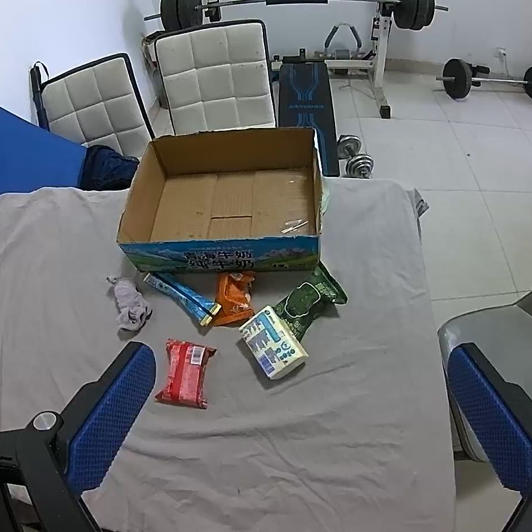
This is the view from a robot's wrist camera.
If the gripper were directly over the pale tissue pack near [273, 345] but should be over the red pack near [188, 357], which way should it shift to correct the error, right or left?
left
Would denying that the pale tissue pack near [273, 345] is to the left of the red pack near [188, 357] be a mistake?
no
